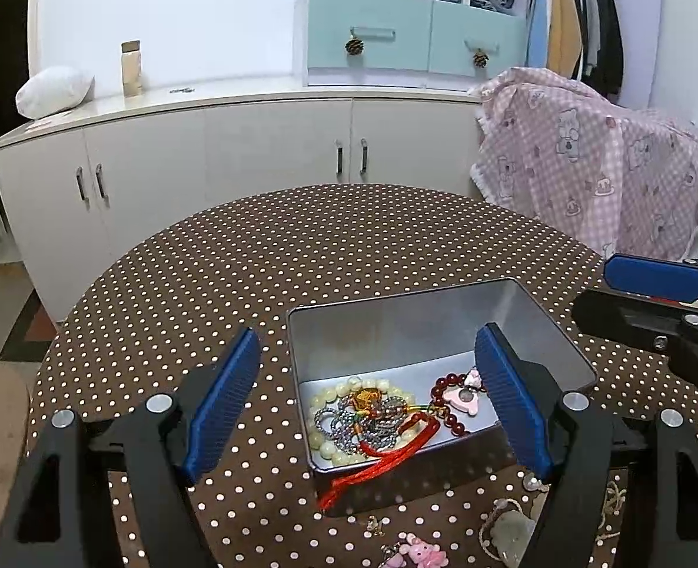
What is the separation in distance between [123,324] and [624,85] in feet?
5.377

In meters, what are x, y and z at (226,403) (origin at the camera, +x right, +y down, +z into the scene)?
(-0.032, 0.032, 0.089)

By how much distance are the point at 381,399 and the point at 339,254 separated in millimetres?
172

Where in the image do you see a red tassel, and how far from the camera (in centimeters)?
[383, 465], 12.0 centimeters

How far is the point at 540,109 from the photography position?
79.6 centimetres

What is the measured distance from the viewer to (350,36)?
82.9 cm

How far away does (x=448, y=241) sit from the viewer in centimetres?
37.5

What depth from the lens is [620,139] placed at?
23.08 inches

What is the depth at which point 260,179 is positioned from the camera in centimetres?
92.5

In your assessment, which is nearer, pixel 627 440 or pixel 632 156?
pixel 627 440

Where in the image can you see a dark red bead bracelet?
(451,396)

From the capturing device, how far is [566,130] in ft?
2.390

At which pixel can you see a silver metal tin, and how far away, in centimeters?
(401, 320), 21.1 centimeters

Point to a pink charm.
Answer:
(421,558)

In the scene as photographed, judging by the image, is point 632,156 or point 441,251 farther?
point 632,156

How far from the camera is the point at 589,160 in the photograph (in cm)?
68.1

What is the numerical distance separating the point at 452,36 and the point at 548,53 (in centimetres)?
33.7

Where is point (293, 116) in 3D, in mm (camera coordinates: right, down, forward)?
(-146, -420, 849)

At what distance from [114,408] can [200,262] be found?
0.561 ft

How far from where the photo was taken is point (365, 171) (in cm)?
98.6

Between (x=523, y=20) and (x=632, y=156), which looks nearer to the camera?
(x=632, y=156)
